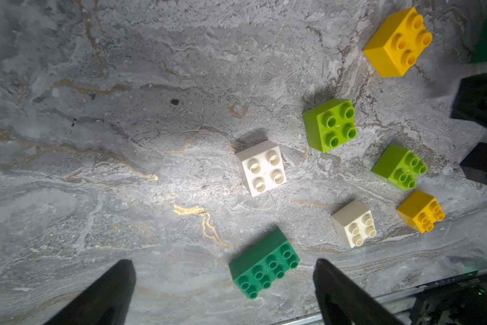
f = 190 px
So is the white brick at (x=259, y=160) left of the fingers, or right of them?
right

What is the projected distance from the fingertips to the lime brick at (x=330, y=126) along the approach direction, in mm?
84 millimetres

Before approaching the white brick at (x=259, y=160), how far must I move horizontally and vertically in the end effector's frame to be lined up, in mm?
right 27 millimetres, up 24 millimetres

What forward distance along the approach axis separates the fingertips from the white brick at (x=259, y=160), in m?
0.073 metres

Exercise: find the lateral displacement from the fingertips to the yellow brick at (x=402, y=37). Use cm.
right 13.1 centimetres

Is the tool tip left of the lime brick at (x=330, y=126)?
yes

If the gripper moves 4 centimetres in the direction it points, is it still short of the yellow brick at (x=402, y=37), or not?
yes

